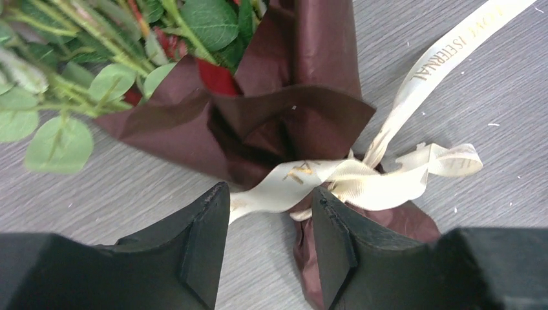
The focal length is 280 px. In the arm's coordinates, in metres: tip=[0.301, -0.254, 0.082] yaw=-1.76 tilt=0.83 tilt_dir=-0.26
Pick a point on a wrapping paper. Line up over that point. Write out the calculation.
Wrapping paper: at (291, 114)
Where the gripper would land: (269, 190)
Error right in the image ≈ 0.010 m
Error up in the image ≈ 0.040 m
Image right, in the arm's axes = (cos(yaw), sin(yaw)) = (cos(-1.76), sin(-1.76)) = (-0.188, -0.982)
Image up, in the arm's axes = (-sin(yaw), cos(yaw)) = (0.982, -0.188)
Move = error right × image right + error up × image up = 0.010 × (-0.188, -0.982) + 0.040 × (0.982, -0.188) = (0.037, -0.017) m
Target = tip + move = (0.301, -0.254) + (0.037, -0.017) = (0.338, -0.271) m
Distance to move = √(0.037² + (-0.017)²) = 0.041 m
Lined up before the move (within 0.02 m)? 0.041 ≥ 0.02, so no
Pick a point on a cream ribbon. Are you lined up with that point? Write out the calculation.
Cream ribbon: at (375, 190)
Where the gripper would land: (269, 190)
Error right in the image ≈ 0.058 m
Error up in the image ≈ 0.000 m
Image right, in the arm's axes = (cos(yaw), sin(yaw)) = (cos(-1.76), sin(-1.76)) = (-0.188, -0.982)
Image up, in the arm's axes = (-sin(yaw), cos(yaw)) = (0.982, -0.188)
Move = error right × image right + error up × image up = 0.058 × (-0.188, -0.982) + 0.000 × (0.982, -0.188) = (-0.011, -0.057) m
Target = tip + move = (0.301, -0.254) + (-0.011, -0.057) = (0.290, -0.311) m
Distance to move = √((-0.011)² + (-0.057)²) = 0.058 m
Lined up (within 0.02 m)? 0.058 ≥ 0.02, so no
